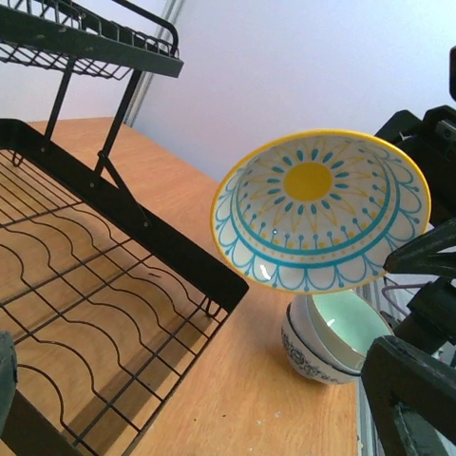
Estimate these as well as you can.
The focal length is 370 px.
Query: How far forward along the tool axis does the sun-print bowl located at 318,214 sit relative to the gripper's fingertips? A rough figure will do.
Result: 16 cm
Query: Work out how far left or right the sun-print bowl located at 318,214 is from the claw. A rough figure will do.
Result: 9 cm to the right
